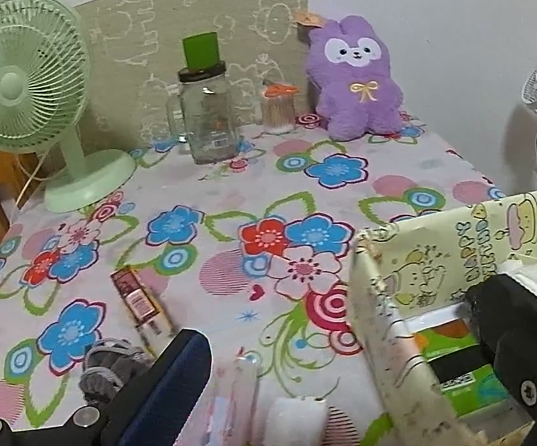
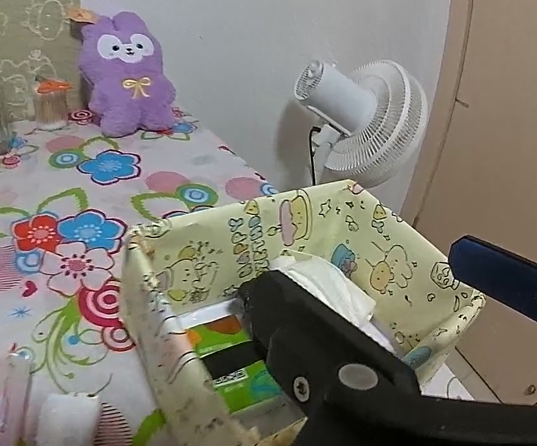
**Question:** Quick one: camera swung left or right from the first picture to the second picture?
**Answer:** right

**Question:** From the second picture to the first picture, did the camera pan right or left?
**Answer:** left

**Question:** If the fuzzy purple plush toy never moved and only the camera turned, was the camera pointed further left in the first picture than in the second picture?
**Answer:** yes

